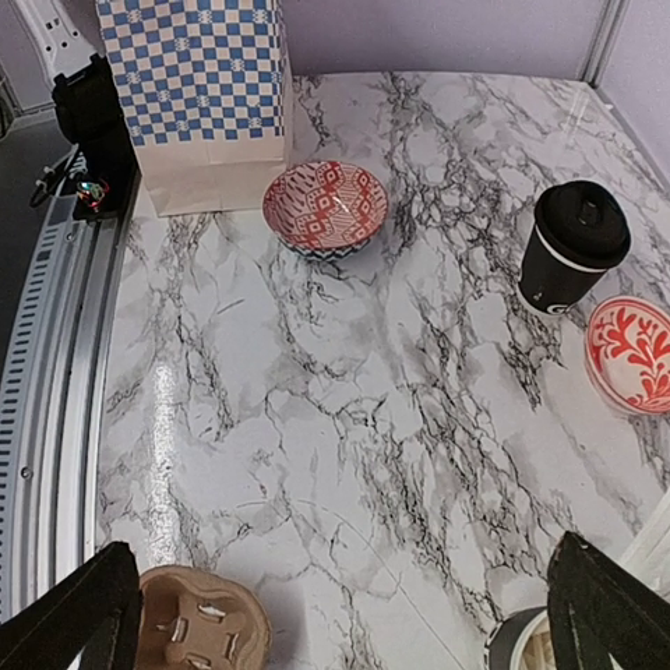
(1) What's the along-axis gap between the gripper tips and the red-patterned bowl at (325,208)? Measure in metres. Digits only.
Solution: 0.438
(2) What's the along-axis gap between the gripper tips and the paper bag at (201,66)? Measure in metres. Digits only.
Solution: 0.359
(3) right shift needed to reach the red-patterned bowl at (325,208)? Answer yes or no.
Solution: no
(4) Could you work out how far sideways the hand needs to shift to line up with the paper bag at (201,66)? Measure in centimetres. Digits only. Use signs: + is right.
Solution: -11.8
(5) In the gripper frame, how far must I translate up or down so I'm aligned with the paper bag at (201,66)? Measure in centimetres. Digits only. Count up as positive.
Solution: 13.5
